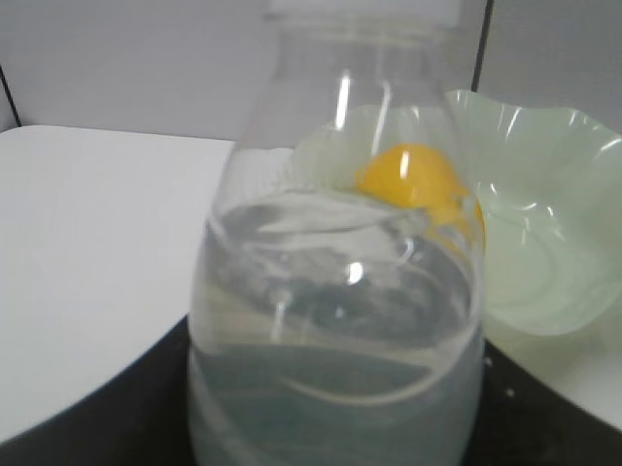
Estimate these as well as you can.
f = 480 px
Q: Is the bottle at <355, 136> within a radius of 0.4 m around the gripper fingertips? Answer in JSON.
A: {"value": true}
